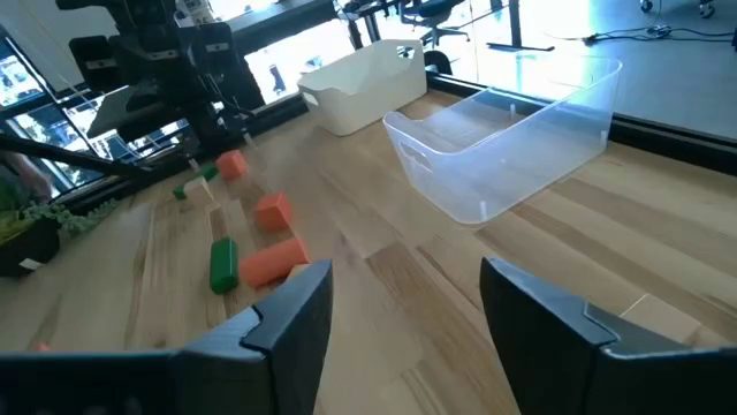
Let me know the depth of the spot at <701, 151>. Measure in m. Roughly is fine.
0.32 m

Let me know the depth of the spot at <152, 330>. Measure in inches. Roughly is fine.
14 in

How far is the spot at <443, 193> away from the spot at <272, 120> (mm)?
506 mm

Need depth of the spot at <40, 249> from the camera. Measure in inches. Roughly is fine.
21 in

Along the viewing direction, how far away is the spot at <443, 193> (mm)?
344 mm

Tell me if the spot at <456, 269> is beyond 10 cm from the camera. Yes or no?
Yes

